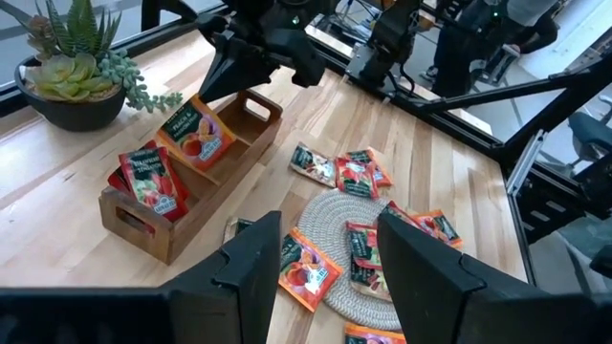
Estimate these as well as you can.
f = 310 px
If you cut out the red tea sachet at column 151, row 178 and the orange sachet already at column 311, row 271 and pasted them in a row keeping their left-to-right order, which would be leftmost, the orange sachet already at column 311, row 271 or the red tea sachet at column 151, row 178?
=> the red tea sachet
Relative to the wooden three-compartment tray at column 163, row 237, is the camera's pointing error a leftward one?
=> no
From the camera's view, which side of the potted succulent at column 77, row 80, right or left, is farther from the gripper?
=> left
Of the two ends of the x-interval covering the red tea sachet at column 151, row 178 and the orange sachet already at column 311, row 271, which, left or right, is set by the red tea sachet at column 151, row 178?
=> left
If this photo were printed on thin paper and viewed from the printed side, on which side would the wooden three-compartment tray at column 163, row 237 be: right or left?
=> left
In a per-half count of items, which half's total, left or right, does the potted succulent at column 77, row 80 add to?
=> left
